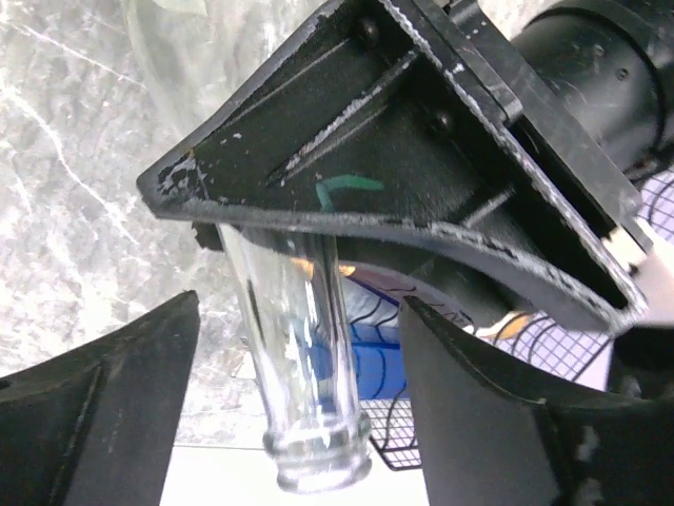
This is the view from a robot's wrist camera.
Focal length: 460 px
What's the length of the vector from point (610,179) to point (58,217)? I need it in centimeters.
31.0 cm
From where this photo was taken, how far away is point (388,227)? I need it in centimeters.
11.2 cm
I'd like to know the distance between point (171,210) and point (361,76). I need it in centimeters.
6.1 cm
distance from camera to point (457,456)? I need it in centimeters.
9.3 cm
